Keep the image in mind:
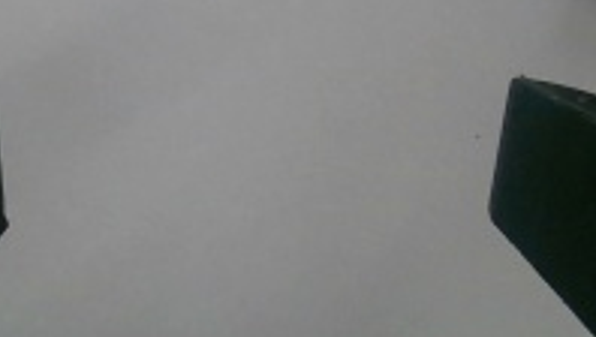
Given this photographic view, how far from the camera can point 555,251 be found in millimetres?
100

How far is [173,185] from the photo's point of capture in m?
0.21

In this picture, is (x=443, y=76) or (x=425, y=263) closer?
(x=425, y=263)

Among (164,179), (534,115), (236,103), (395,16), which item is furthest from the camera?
(395,16)

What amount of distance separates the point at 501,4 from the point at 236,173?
0.16 meters

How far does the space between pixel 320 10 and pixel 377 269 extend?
0.329 feet

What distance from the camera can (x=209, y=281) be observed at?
0.20 m

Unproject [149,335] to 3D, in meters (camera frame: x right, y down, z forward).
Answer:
(-0.043, 0.048, 0.190)

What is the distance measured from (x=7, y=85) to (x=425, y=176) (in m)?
0.15

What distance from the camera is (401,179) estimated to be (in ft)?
0.82

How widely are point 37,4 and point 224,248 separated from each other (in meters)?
0.10

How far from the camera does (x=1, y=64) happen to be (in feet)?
0.63

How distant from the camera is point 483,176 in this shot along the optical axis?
0.877 feet

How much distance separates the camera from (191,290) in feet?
0.65

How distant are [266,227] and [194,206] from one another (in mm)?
25

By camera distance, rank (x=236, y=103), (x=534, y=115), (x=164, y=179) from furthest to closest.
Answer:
(x=236, y=103)
(x=164, y=179)
(x=534, y=115)

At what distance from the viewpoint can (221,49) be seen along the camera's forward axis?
9.09 inches

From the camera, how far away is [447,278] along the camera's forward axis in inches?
9.61

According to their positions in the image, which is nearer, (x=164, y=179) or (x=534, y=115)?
(x=534, y=115)

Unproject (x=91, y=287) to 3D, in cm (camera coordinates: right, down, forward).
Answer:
(-6.0, 3.5, 18.6)

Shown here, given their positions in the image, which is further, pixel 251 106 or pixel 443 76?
pixel 443 76

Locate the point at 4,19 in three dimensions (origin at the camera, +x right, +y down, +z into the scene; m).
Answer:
(-0.095, -0.048, 0.196)

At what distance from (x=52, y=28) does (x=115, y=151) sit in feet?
0.15
